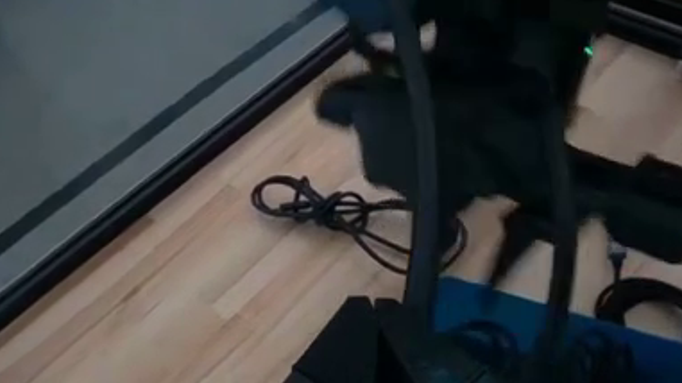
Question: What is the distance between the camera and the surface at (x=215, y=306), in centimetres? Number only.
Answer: 50.2

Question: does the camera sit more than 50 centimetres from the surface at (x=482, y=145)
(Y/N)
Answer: N

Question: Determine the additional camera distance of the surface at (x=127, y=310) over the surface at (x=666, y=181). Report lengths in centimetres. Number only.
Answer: 27.7

